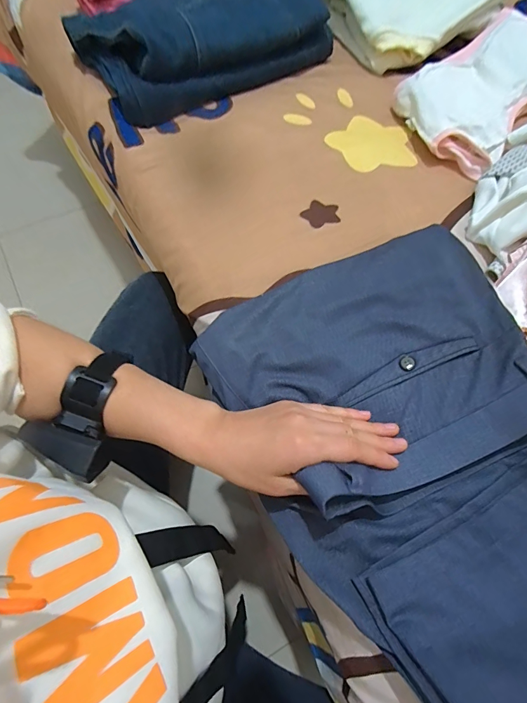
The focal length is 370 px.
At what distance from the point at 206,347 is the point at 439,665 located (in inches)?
12.33

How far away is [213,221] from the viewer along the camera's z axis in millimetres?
453

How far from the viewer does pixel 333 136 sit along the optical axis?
1.680ft

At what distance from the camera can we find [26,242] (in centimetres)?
110.2

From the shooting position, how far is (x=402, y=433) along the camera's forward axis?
1.073 feet

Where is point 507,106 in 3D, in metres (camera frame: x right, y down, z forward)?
(0.322, -0.320, 0.507)

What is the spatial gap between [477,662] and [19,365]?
0.39 metres

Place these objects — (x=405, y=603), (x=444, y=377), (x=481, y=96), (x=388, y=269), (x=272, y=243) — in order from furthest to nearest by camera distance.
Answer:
(x=481, y=96) > (x=272, y=243) > (x=388, y=269) > (x=444, y=377) > (x=405, y=603)

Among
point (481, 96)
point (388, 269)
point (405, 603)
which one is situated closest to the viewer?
point (405, 603)

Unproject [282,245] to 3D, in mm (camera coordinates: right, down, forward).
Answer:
(22, -117, 433)

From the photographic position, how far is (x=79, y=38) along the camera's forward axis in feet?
1.77

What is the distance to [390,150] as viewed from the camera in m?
0.50

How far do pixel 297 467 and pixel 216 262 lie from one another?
0.25 meters

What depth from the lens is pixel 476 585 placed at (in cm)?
26.5

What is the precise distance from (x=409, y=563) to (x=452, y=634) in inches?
2.04

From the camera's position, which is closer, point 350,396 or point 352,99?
point 350,396

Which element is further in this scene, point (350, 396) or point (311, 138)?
point (311, 138)

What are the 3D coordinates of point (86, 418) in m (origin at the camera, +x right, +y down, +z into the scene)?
(-0.149, 0.058, 0.318)

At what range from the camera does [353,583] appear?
0.29 m

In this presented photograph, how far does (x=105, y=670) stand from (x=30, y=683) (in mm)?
40

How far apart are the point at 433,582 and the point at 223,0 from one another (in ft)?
2.41

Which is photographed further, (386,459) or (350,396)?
(350,396)

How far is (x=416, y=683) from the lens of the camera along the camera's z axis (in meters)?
0.23
